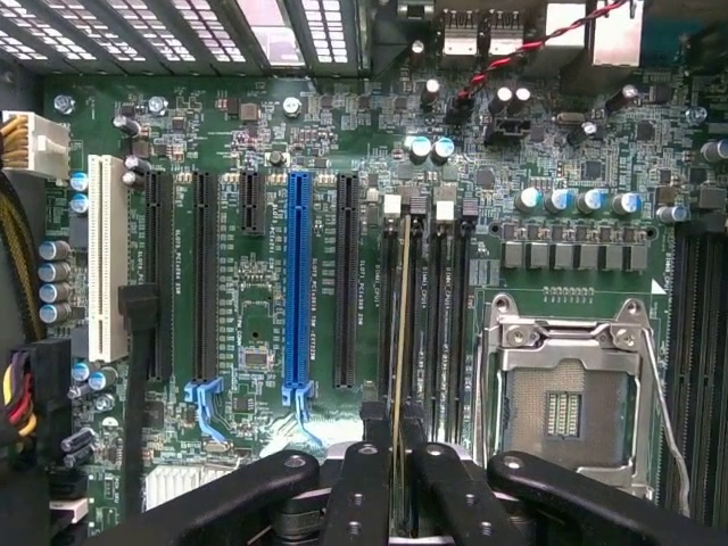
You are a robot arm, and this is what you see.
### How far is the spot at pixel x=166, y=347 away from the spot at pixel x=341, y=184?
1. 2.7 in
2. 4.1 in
2

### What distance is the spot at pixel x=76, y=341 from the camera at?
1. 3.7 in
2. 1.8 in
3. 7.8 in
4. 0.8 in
3

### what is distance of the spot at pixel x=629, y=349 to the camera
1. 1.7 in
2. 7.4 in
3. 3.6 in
2

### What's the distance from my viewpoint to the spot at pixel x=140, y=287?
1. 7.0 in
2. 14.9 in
1

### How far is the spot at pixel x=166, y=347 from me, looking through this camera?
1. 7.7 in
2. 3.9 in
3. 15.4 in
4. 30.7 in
1

